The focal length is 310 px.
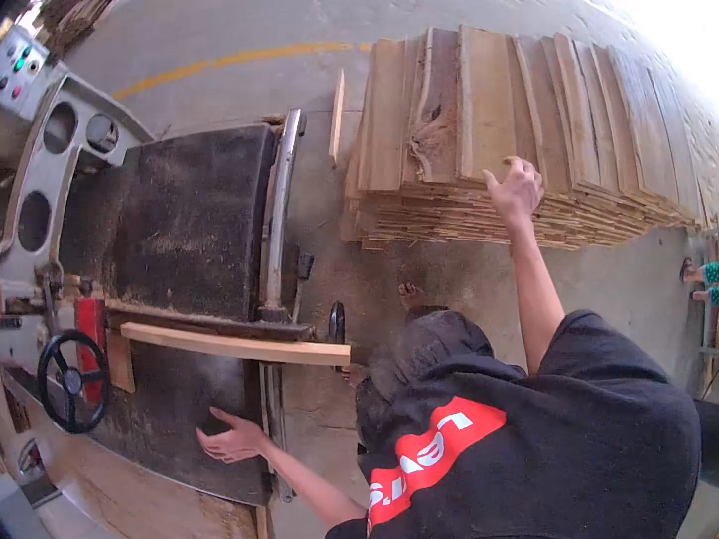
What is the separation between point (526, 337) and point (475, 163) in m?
0.39

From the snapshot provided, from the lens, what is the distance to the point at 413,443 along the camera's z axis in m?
0.29

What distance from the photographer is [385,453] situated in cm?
34.2

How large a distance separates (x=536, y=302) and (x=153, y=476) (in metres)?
0.97

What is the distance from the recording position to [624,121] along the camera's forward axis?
493 millimetres

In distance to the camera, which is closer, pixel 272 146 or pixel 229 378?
pixel 229 378

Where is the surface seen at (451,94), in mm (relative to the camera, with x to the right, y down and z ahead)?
(211, -428, 630)

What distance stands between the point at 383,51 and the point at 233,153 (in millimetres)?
515

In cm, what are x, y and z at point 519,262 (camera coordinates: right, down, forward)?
(24.9, -1.1, 43.2)

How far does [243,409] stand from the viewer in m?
0.55

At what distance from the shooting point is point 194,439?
522 mm

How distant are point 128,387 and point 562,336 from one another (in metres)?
0.88

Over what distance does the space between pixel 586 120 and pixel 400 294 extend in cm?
106.4

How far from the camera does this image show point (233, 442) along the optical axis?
0.51 m

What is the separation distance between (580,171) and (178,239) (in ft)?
2.95

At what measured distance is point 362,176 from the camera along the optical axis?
730 mm

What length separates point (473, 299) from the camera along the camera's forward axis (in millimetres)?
1378

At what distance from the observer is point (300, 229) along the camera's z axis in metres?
1.48

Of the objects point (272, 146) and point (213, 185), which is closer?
point (213, 185)

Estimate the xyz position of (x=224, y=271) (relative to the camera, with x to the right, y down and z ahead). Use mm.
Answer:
(-276, 4, 582)
